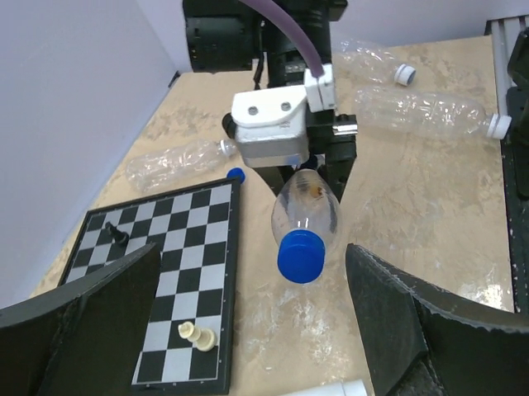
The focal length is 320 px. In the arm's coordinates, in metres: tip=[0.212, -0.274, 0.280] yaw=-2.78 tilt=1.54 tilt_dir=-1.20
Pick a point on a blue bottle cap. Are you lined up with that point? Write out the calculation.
Blue bottle cap: at (302, 249)
Spot straight below the gripper: (344, 371)
Offset right in the image ≈ 0.012 m (measured parallel to the ground, though from here the point appears left of the landing spot)
Offset up in the image ≈ 0.031 m
Image right, in the arm's axes = (cos(yaw), sin(yaw)) = (cos(-2.78), sin(-2.78)) = (-0.935, -0.354)
Image up, in the arm's axes = (-sin(yaw), cos(yaw)) = (0.354, -0.935)
Move = offset right × image right + offset up × image up = 0.012 × (-0.935, -0.354) + 0.031 × (0.354, -0.935) = (0.000, -0.033) m
New position = tip + move = (0.212, -0.274) + (0.000, -0.033) = (0.212, -0.307) m
Length of the move = √(0.000² + (-0.033)²) = 0.033 m
Lined up (within 0.02 m)? 0.033 ≥ 0.02, so no
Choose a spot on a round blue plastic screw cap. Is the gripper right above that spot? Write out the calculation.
Round blue plastic screw cap: at (235, 172)
Spot straight below the gripper: (344, 371)
Offset right in the image ≈ -0.132 m
Offset up in the image ≈ 0.312 m
Image right, in the arm's axes = (cos(yaw), sin(yaw)) = (cos(-2.78), sin(-2.78)) = (-0.935, -0.354)
Image up, in the arm's axes = (-sin(yaw), cos(yaw)) = (0.354, -0.935)
Move = offset right × image right + offset up × image up = -0.132 × (-0.935, -0.354) + 0.312 × (0.354, -0.935) = (0.234, -0.245) m
New position = tip + move = (0.212, -0.274) + (0.234, -0.245) = (0.446, -0.519) m
Length of the move = √(0.234² + (-0.245)²) = 0.339 m
Lined up (within 0.02 m)? 0.339 ≥ 0.02, so no
